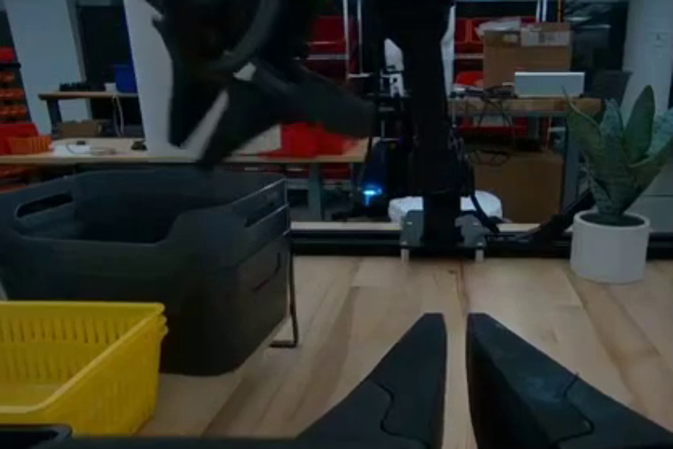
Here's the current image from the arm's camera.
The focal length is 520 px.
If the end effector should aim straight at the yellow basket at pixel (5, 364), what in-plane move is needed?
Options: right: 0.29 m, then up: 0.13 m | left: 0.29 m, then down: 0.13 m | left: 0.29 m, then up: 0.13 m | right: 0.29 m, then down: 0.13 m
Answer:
left: 0.29 m, then down: 0.13 m
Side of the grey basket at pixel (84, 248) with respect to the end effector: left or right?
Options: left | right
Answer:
left
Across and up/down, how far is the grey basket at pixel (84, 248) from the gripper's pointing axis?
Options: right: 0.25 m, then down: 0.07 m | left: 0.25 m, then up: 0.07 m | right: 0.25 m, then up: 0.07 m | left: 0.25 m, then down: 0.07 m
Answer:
left: 0.25 m, then down: 0.07 m
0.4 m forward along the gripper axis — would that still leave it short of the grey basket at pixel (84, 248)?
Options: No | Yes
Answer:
No
